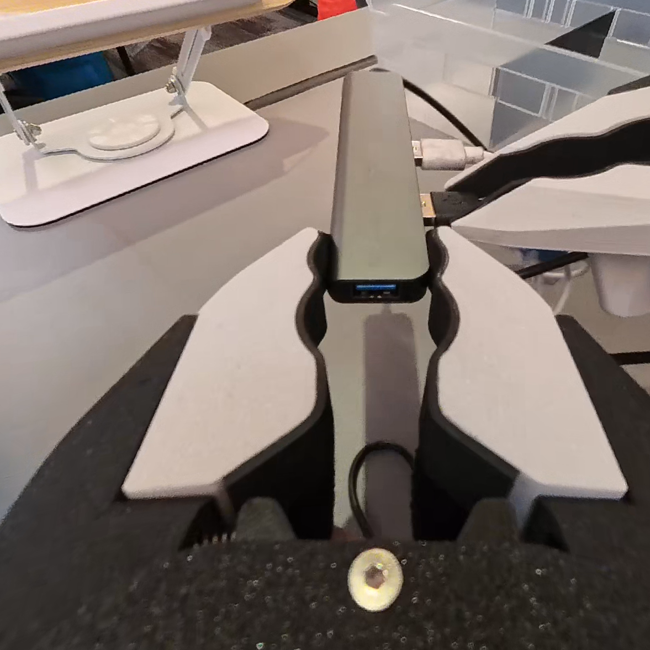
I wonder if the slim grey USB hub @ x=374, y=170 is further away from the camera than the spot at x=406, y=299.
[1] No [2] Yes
2

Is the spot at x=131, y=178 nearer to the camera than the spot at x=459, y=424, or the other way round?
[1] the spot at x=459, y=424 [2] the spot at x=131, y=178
1

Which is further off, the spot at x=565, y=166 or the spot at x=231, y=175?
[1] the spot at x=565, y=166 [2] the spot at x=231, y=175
2

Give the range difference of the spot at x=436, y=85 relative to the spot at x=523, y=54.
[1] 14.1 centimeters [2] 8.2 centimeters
2

